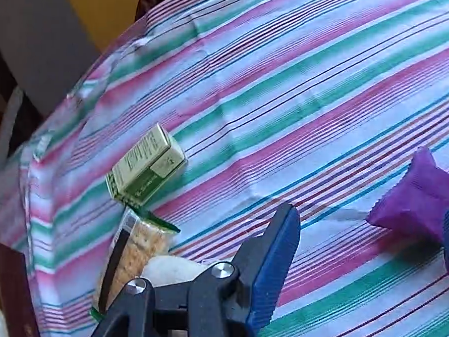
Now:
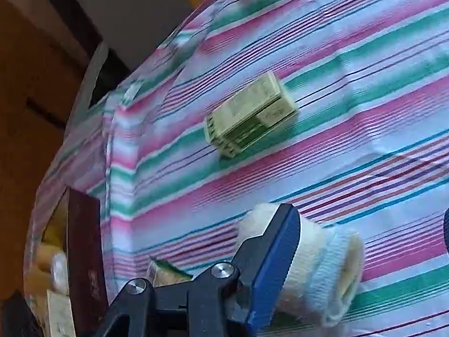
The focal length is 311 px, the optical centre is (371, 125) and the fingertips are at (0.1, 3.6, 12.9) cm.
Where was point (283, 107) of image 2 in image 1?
[173, 158]
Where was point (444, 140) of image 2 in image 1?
[314, 180]
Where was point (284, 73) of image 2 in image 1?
[174, 124]
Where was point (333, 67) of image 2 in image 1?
[215, 117]
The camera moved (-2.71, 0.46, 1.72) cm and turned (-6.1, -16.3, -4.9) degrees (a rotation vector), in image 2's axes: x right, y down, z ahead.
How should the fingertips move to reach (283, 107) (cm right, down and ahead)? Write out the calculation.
Same point in image 1: (173, 158)
Lens distortion: too large to triangulate
Depth by eye ≈ 23.0 cm
Right of the camera ≈ -6.7 cm
Down from the camera ≈ -1.4 cm
Offset = (right, down, depth) − fingertips = (-6.7, -1.4, 23.0) − (0.1, 3.6, 12.9) = (-6.8, -5.0, 10.1) cm
Between the fingers? no
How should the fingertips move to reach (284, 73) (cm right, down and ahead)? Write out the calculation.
Same point in image 1: (174, 124)
Lens distortion: too large to triangulate
Depth by eye ≈ 26.8 cm
Right of the camera ≈ -7.8 cm
Down from the camera ≈ -4.7 cm
Offset = (right, down, depth) − fingertips = (-7.8, -4.7, 26.8) − (0.1, 3.6, 12.9) = (-7.9, -8.3, 13.9) cm
Between the fingers? no
